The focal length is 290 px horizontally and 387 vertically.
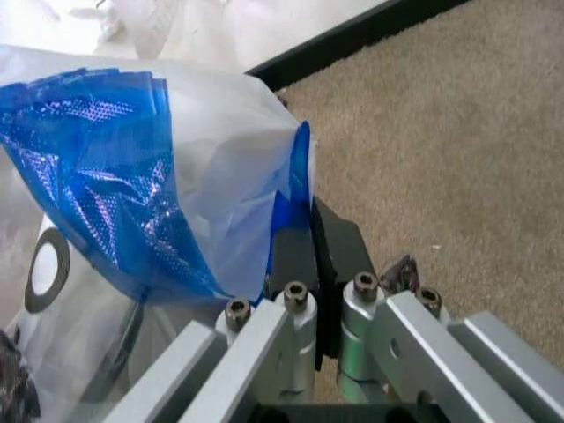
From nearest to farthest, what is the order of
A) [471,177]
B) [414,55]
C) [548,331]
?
[548,331] → [471,177] → [414,55]

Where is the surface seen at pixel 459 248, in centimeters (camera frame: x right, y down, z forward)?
(21.5, 3.0, 33.5)

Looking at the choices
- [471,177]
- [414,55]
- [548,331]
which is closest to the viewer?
[548,331]

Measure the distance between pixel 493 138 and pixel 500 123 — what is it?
2.0 centimetres

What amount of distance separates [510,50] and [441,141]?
0.501 ft

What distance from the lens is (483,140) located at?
1.226 feet

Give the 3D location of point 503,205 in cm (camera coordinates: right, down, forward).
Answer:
(26.9, -0.9, 33.6)

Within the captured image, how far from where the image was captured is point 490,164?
0.359 m

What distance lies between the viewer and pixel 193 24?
43.9cm

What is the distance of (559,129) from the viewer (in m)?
0.348

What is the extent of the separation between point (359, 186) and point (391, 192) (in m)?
0.045

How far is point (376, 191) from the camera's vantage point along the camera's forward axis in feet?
1.303

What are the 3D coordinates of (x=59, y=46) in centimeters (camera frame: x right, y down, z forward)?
(-33.8, -19.6, 43.6)

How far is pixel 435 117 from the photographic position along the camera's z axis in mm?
409

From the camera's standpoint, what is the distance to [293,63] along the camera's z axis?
0.500 meters

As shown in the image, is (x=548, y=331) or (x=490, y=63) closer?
(x=548, y=331)

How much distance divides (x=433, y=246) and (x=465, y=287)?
0.048m

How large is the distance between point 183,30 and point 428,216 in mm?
411

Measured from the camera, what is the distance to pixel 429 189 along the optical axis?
374 millimetres

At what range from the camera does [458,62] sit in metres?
0.429

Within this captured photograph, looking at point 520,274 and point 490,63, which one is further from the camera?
point 490,63

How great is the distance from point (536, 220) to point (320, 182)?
10.22 inches

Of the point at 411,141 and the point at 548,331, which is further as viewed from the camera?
the point at 411,141
